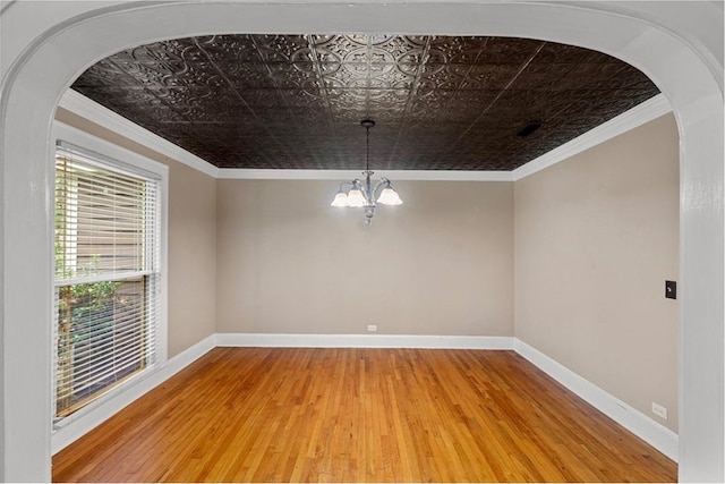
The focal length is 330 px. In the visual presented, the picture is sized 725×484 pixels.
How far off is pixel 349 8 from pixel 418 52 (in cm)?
101

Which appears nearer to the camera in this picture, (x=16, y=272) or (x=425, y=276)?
(x=16, y=272)

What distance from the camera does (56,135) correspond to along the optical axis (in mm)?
2291

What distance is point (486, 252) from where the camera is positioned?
4.91 meters

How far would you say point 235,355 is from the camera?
14.9ft

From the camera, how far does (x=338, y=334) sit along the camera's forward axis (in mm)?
4914

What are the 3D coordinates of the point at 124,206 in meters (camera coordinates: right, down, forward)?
(-2.21, -0.33, 3.09)

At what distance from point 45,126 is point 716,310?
6.88 feet

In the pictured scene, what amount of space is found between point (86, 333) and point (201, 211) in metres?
2.17

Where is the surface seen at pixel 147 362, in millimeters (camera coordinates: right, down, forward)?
(-2223, 1243, 3447)

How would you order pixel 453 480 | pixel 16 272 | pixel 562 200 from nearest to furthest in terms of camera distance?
pixel 16 272 → pixel 453 480 → pixel 562 200

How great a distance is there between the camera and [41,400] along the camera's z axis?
104 centimetres

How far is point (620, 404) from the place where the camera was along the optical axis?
9.40 feet

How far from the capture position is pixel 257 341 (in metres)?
4.90

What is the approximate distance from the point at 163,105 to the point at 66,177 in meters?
0.87

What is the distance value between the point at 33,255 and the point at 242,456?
6.69 feet

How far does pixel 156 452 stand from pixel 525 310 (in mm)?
4348

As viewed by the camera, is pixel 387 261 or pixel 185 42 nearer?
pixel 185 42

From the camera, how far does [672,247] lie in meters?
2.40

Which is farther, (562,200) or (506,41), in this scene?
(562,200)

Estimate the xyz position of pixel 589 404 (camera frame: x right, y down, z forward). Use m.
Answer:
(2.18, 1.55, 3.19)

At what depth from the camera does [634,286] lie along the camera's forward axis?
2734 millimetres

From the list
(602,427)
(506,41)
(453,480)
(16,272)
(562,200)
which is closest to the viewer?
(16,272)
